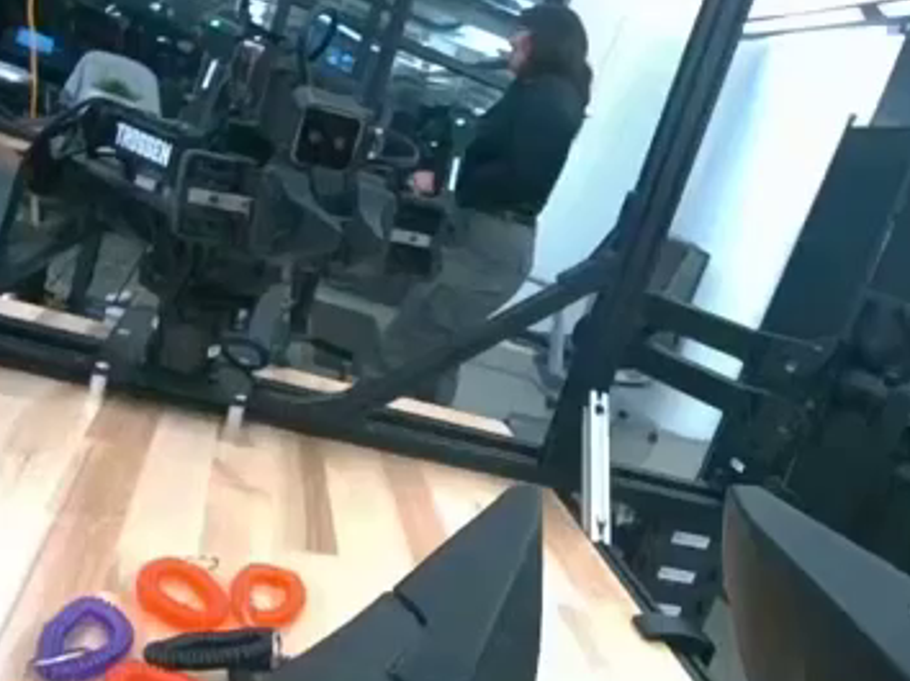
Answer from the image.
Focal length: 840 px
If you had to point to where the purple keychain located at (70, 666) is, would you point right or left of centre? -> left
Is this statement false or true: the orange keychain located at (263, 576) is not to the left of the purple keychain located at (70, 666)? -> true
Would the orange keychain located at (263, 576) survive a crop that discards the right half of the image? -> yes
